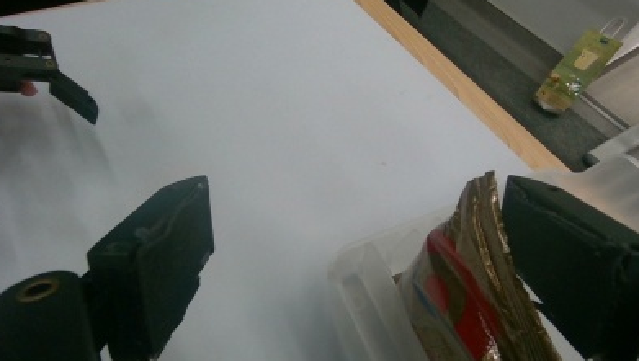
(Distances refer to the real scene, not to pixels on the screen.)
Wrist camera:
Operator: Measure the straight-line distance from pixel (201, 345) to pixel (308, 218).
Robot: Roughly 12.0 cm.
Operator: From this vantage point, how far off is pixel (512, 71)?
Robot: About 137.6 cm.
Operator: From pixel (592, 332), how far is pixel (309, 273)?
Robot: About 22.1 cm, straight-line.
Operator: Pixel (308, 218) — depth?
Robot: Approximately 29.7 cm.
